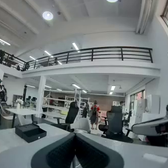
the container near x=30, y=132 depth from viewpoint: 57.7 cm
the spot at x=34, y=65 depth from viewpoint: 479.7 cm
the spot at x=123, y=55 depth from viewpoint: 322.1 cm
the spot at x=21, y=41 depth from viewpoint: 508.3 cm
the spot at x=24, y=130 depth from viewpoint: 53.6 cm
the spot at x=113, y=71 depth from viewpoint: 286.5 cm
